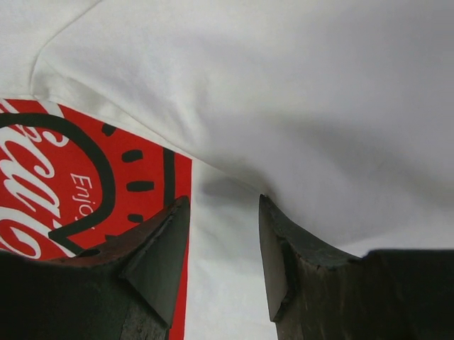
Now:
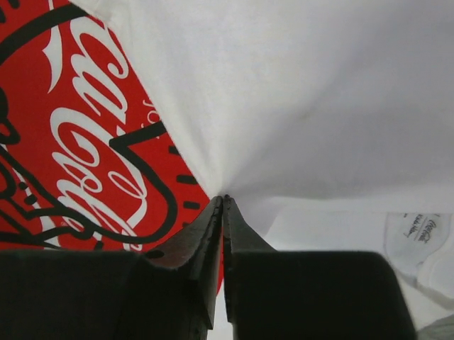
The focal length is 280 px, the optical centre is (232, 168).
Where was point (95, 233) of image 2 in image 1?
hidden
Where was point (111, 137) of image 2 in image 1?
[49, 229]
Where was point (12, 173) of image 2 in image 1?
out of view
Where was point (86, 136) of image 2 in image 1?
[25, 230]
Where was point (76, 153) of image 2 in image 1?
[17, 247]
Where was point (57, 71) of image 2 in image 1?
out of view
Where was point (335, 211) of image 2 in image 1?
hidden
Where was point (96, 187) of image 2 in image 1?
hidden
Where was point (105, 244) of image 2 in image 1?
hidden
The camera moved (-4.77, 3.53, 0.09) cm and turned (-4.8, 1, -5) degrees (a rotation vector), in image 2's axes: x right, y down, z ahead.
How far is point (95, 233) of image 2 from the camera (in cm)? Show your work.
Match in image 1: hidden, so can't triangulate
Depth ~ 22.1 cm
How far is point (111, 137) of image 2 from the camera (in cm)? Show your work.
Match in image 1: (49, 229)
Lens distortion: small
With the camera's turn undone = (49, 229) rotated by (4.8, -1, 5) degrees = (41, 189)
Parallax in x = 41 - 111 = -70 px
Pixels from centre = 41 - 232 = -191 px
Depth = (focal length * move right - pixels from centre * move ahead) / parallax = (280 * (-4.77) - (-191) * 0.09) / (-70) = (-1335.6 - (-17.19)) / (-70) = -1318.41 / (-70) = 18.8 cm
